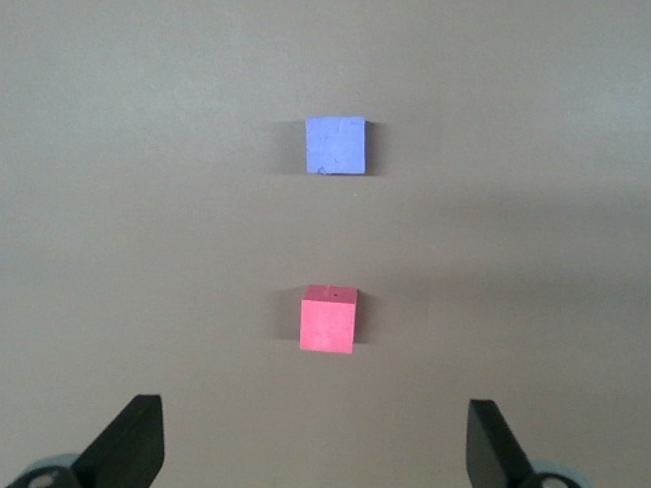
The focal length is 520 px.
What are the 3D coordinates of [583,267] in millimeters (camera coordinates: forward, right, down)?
(600, 307, 28)

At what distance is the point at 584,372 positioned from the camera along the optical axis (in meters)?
0.625

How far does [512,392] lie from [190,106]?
0.524 m

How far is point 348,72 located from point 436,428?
0.451 m

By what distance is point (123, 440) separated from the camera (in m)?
0.127

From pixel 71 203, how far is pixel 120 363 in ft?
0.695

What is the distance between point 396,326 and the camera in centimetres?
63.4

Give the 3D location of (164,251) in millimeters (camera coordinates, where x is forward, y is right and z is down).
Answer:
(642, -196, 9)

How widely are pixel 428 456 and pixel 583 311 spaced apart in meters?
0.268

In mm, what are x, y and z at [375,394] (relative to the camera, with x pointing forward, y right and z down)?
(654, 64, 189)

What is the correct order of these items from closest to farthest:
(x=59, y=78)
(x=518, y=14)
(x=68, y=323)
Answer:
(x=518, y=14)
(x=59, y=78)
(x=68, y=323)

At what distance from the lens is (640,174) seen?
1.882ft

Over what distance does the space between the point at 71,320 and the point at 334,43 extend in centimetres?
47.4

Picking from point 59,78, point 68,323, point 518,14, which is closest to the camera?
point 518,14

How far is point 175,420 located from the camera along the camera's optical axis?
68.7cm

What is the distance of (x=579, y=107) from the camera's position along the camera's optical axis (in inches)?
22.27

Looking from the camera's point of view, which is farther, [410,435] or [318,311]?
[410,435]

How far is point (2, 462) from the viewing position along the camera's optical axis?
0.721 meters

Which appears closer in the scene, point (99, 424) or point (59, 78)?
point (59, 78)

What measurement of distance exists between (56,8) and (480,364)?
0.654 metres

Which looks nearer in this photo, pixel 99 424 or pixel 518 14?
pixel 518 14

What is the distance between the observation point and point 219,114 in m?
0.604

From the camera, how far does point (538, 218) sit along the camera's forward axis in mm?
594
